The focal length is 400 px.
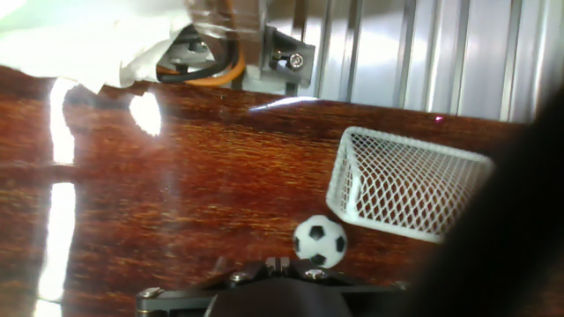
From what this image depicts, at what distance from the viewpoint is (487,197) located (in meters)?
0.29

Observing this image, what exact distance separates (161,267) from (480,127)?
252 mm

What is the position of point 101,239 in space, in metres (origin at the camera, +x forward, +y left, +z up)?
(0.280, 0.128, -0.060)

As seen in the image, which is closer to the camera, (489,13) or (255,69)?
(255,69)

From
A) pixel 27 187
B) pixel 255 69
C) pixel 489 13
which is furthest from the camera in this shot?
pixel 489 13

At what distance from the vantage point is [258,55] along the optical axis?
0.712 feet

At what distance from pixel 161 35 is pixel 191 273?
6.39 inches

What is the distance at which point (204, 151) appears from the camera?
283mm

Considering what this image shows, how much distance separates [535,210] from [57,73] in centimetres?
35.3

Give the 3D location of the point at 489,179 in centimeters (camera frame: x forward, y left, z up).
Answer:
(29.4, -15.0, -1.8)

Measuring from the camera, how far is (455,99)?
29.6cm

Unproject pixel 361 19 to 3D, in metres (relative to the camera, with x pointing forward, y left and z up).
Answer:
(0.293, -0.056, 0.099)

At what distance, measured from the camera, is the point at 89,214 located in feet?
0.92

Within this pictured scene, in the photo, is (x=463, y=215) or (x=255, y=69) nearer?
(x=255, y=69)

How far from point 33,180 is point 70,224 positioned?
3.9cm

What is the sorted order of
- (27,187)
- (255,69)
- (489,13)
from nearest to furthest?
(255,69)
(27,187)
(489,13)

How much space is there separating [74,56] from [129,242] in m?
0.13

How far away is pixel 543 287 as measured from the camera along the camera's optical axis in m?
0.30

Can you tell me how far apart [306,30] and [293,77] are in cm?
3.8

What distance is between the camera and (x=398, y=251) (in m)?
0.29

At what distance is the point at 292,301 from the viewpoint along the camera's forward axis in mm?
102

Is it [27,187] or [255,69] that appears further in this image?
[27,187]

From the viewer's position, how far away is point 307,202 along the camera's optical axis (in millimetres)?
288
